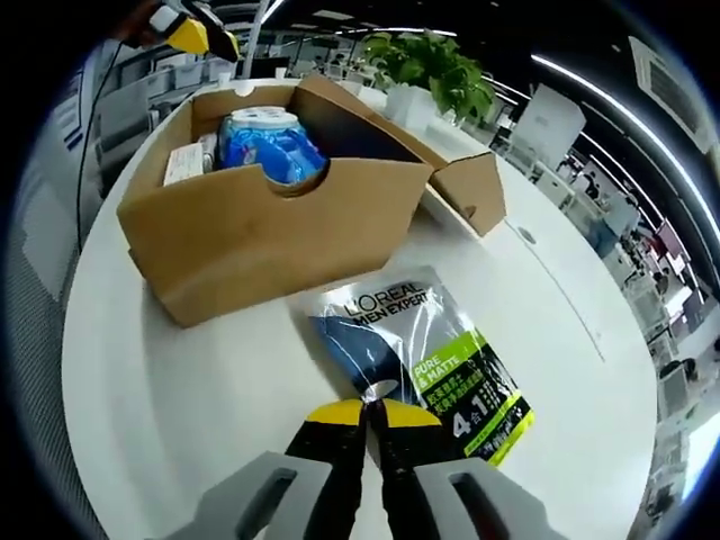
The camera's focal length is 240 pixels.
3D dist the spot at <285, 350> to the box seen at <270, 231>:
6.7cm
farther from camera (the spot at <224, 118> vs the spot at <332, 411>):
The spot at <224, 118>
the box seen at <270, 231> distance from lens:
9.7cm
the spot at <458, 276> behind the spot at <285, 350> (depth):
8.2cm
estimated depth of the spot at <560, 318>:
23.0cm
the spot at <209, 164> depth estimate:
17.9cm
